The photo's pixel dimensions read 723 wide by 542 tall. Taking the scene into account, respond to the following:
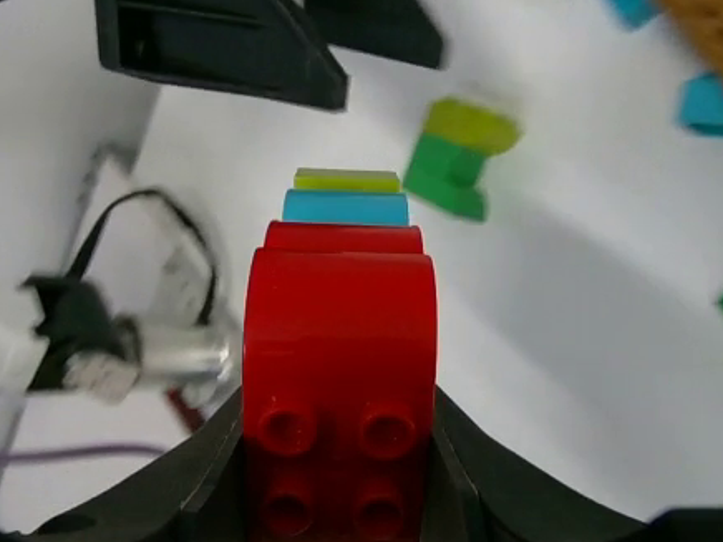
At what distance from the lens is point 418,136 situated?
0.434 m

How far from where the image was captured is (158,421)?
638 mm

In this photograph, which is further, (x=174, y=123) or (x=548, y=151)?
(x=174, y=123)

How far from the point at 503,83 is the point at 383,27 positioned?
0.389 feet

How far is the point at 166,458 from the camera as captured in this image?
0.312 feet

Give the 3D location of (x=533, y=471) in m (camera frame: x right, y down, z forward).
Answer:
(0.024, 0.028, 0.091)

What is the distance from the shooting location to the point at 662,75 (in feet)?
1.071

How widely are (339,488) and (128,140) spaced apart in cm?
78.1

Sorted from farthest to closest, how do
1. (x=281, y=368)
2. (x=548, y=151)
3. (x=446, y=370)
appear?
(x=446, y=370) > (x=548, y=151) > (x=281, y=368)

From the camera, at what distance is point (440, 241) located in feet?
1.364

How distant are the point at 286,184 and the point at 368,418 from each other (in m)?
0.437

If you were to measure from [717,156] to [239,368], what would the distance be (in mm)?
385

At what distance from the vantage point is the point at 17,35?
672 mm

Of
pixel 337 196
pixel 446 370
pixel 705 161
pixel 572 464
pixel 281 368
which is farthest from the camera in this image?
pixel 446 370

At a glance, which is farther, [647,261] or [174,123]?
[174,123]

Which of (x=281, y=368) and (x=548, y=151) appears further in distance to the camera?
(x=548, y=151)

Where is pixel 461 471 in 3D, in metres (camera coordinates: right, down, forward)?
(0.014, 0.028, 0.091)

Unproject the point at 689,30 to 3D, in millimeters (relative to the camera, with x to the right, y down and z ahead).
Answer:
(129, -95, 261)

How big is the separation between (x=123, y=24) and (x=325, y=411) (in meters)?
0.175

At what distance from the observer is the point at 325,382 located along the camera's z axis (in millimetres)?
107

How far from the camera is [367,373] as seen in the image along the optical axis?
0.351ft

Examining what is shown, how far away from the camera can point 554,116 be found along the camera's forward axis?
0.366 m

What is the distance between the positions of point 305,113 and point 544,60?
0.205 meters
